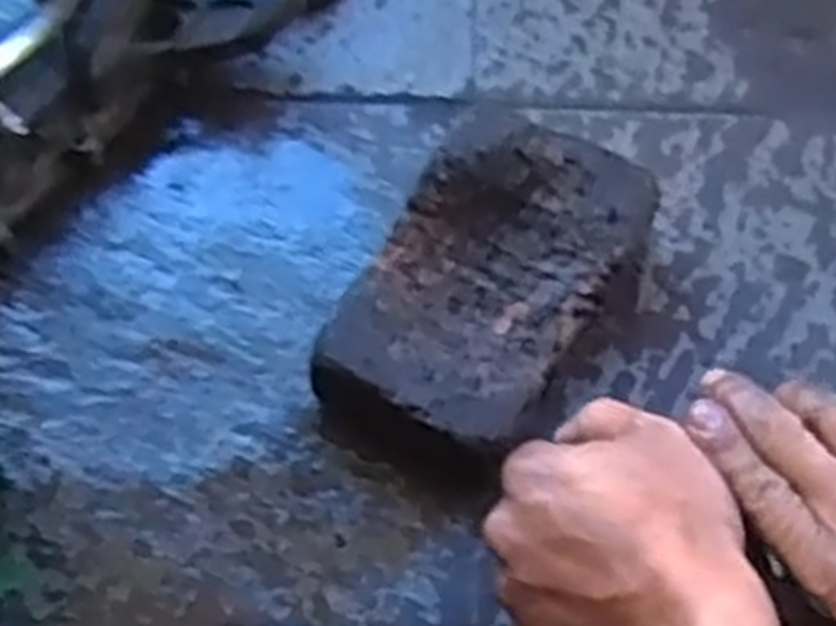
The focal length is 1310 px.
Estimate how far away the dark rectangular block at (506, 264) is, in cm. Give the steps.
Edges: (574, 136), (381, 435)
Actual span ≈ 17.8 cm
Apparent span = √((574 - 381)² + (435 - 136)²) = 356 px
Distance from the camera = focal length · actual span / apparent span = 1310 · 17.8 / 356 = 65.5 cm
